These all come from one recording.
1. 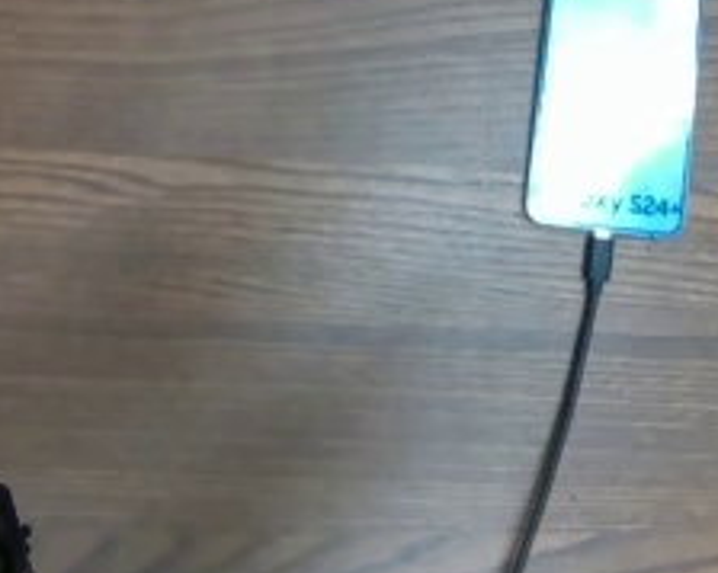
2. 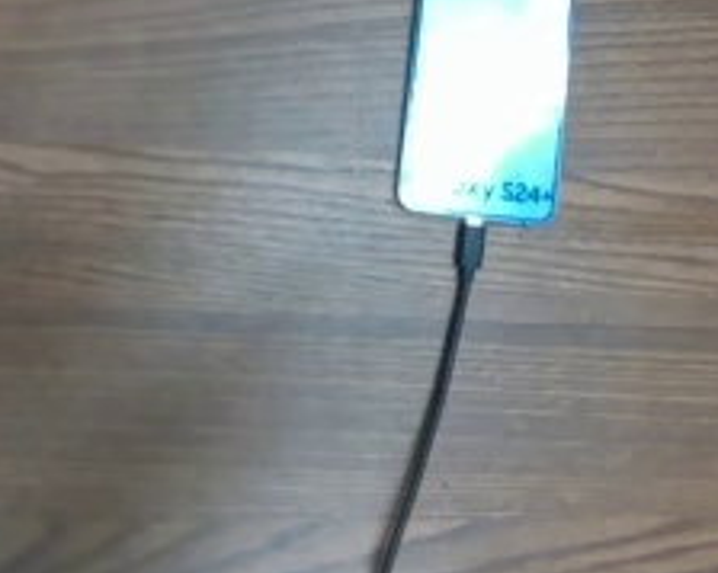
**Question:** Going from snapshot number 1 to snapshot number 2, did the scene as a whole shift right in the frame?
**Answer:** No.

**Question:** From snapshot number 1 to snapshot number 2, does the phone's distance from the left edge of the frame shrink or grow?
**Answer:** Shrink.

